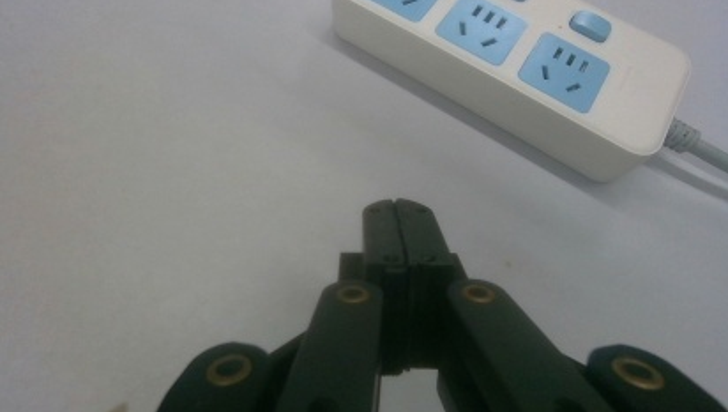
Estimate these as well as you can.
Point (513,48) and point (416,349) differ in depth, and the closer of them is point (416,349).
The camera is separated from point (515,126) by 18.5 centimetres.
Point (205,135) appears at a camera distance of 18.0 centimetres.
